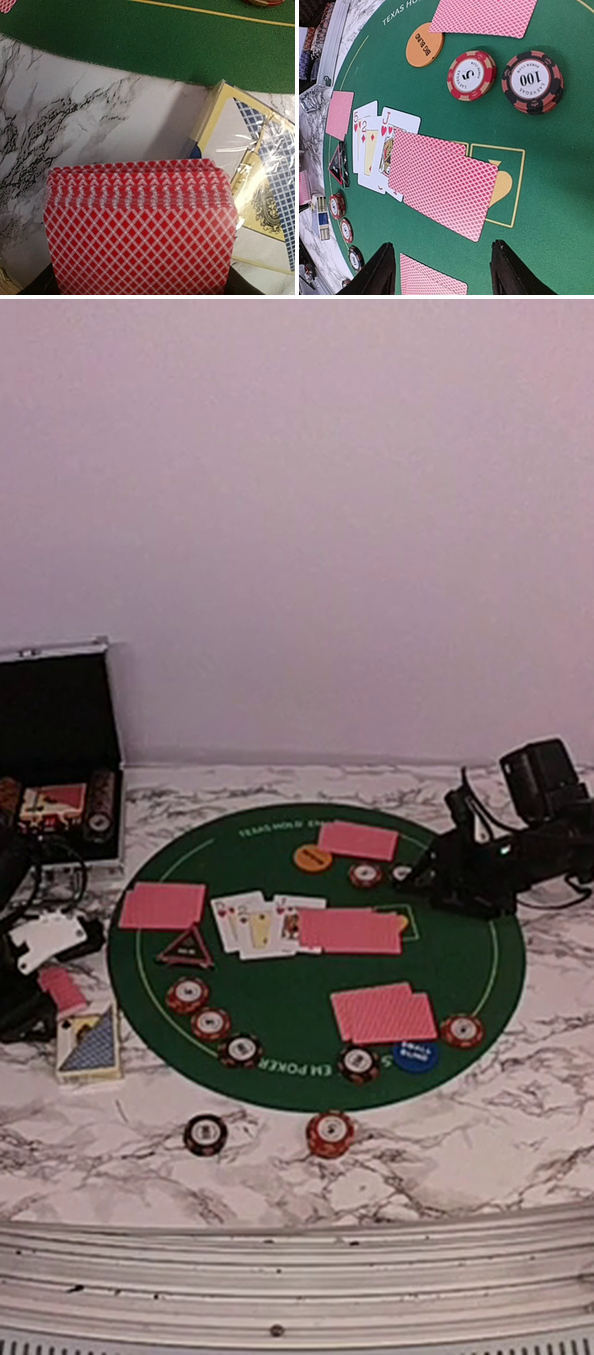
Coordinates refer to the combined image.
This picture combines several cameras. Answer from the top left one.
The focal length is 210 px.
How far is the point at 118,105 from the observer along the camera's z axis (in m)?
0.09

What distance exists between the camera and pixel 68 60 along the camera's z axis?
0.09 meters

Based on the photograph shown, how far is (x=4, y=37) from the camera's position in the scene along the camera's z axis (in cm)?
8.9

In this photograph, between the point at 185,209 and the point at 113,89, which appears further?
the point at 113,89

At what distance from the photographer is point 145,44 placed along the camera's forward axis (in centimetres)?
8.6

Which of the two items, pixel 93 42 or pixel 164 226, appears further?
pixel 93 42

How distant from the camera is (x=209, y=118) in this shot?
7.6 centimetres

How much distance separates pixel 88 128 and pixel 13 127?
4.5 centimetres

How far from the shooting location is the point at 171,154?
0.309 ft

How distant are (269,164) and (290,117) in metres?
0.03

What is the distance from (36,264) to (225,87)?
14.8cm

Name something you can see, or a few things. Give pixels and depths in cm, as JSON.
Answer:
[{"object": "blue-backed card box", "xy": [265, 209], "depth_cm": 8.0}]

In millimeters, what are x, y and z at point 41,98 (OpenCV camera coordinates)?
(-53, -25, 93)

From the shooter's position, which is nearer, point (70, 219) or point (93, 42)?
point (70, 219)

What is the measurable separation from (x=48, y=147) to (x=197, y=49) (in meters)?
0.09

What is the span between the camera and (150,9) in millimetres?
83

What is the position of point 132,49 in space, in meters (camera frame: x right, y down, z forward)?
(-0.006, -0.044, 0.087)

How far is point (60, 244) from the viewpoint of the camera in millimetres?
59
